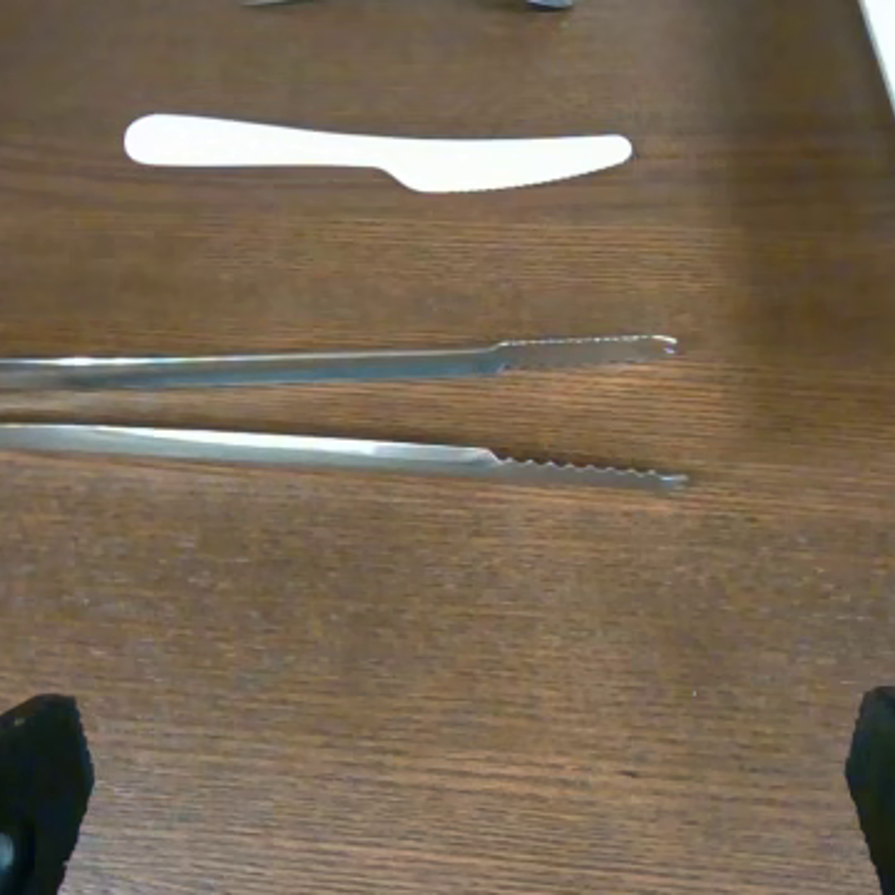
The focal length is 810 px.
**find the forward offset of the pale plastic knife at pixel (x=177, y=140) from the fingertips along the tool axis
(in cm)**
23.4 cm

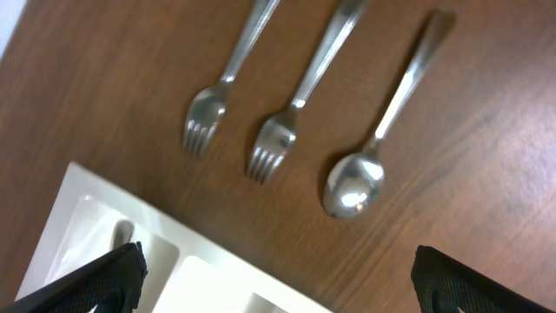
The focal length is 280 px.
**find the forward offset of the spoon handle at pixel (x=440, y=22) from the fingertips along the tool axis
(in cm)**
17.4 cm

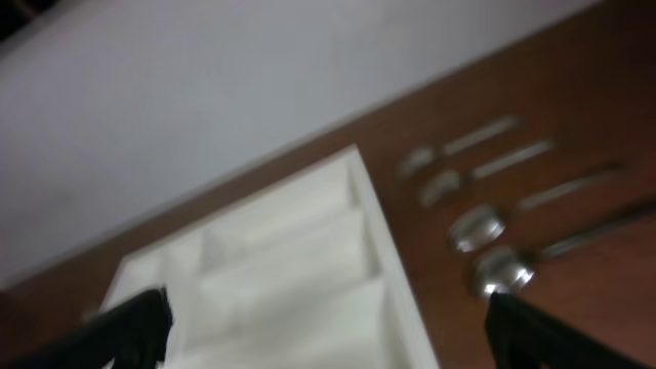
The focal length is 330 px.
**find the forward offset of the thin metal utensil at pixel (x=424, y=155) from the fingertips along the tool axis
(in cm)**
37.9 cm

